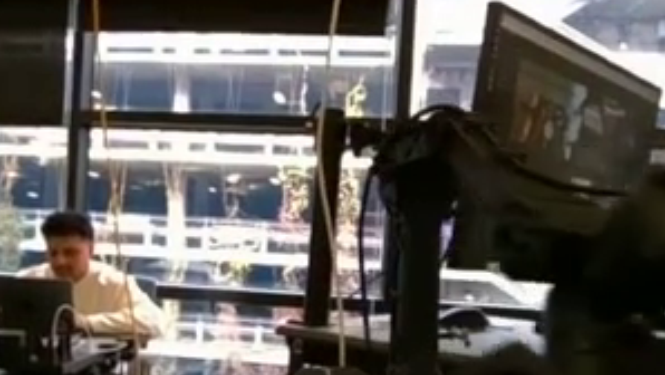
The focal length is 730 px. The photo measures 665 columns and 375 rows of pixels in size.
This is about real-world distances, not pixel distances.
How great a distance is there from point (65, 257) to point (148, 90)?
0.920 m

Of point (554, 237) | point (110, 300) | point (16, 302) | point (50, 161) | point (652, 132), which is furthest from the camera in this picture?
point (50, 161)

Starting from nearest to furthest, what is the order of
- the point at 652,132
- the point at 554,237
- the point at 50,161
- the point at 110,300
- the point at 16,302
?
the point at 554,237
the point at 652,132
the point at 16,302
the point at 110,300
the point at 50,161

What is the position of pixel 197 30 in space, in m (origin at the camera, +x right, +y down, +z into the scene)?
(-0.611, -0.695, 3.274)

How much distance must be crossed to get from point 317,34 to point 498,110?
91.61 inches

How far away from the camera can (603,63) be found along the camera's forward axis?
128.3cm

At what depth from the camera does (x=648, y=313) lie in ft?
1.409

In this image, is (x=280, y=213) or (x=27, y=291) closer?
(x=27, y=291)

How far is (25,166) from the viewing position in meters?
3.189

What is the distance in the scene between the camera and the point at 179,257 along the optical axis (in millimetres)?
3221

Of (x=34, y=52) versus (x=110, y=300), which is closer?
(x=110, y=300)

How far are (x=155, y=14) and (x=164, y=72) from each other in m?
0.260

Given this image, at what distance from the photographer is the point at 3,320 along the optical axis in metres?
2.191

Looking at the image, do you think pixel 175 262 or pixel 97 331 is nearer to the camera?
pixel 97 331

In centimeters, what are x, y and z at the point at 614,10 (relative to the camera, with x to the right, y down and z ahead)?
(121.3, -75.8, 338.3)

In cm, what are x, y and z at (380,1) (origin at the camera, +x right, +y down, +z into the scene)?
(19.8, -80.9, 333.0)

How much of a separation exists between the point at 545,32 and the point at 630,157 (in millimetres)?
386

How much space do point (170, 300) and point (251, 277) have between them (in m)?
0.383

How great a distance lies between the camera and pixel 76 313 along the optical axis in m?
2.311

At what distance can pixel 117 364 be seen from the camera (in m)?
2.368

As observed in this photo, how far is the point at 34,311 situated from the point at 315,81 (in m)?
1.638

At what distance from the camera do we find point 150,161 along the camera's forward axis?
127.86 inches

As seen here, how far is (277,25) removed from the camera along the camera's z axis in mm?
3280
